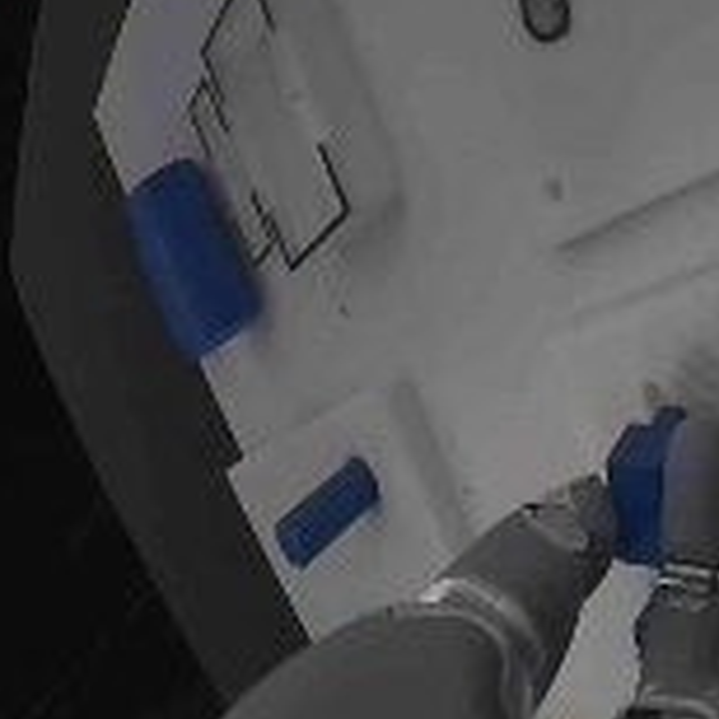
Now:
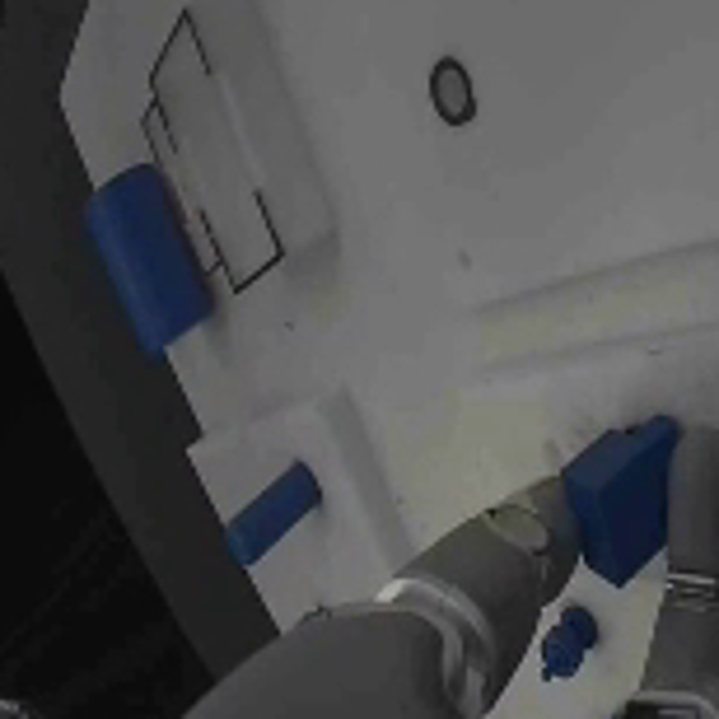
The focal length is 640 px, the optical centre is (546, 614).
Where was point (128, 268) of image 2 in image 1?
[170, 262]
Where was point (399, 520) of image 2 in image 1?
[462, 510]
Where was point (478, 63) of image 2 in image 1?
out of view
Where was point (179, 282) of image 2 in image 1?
[224, 281]
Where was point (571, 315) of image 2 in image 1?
[673, 242]
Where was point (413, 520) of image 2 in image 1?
[477, 508]
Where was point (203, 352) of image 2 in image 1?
[245, 364]
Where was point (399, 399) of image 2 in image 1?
[469, 374]
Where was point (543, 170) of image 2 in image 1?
[649, 74]
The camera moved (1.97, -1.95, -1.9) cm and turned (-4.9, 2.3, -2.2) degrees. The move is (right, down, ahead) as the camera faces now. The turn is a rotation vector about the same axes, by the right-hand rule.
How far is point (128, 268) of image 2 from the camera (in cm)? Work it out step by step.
In image 1: (170, 262)
Lens distortion: too large to triangulate
Estimated depth: about 20.6 cm
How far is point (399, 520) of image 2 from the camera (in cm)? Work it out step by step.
In image 1: (462, 510)
Lens distortion: too large to triangulate
Estimated depth: about 23.8 cm
